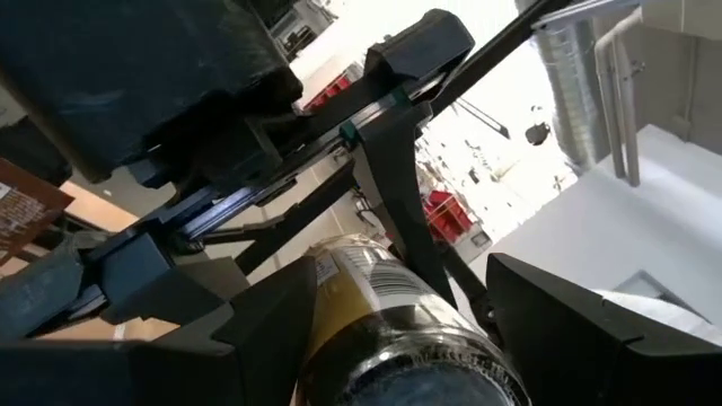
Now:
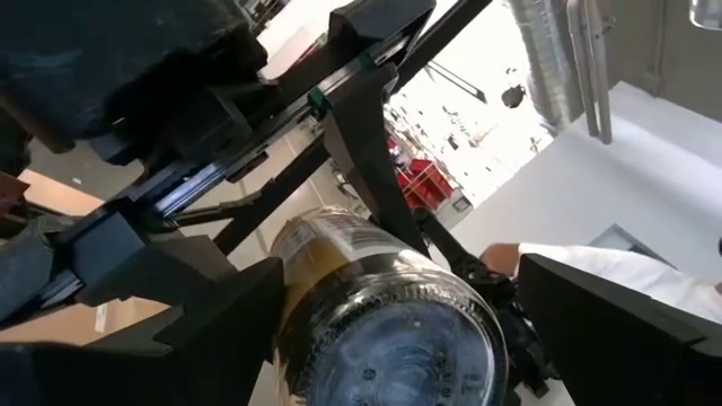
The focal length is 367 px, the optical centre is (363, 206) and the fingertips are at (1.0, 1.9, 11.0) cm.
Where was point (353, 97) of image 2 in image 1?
[385, 132]
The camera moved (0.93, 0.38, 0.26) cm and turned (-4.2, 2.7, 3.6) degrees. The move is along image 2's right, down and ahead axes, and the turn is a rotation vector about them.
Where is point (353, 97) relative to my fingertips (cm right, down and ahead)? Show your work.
Same point in image 1: (385, 132)
Lens distortion: small
With the camera's turn undone = (385, 132) rotated by (4.2, -2.7, -3.6) degrees = (362, 103)
Shift in x = 362 - 353 = 9 px, too small to triangulate
Estimated depth ≈ 12.7 cm
Right of the camera = (x - centre x) * depth / focal length = (353 - 363) * 12.7 / 367 = -0.3 cm
Down from the camera = (y - centre y) * depth / focal length = (97 - 206) * 12.7 / 367 = -3.8 cm
Offset = (right, down, depth) - fingertips = (-0.3, -3.8, 12.7) - (1.0, 1.9, 11.0) = (-1.3, -5.7, 1.7) cm
Between the fingers? no
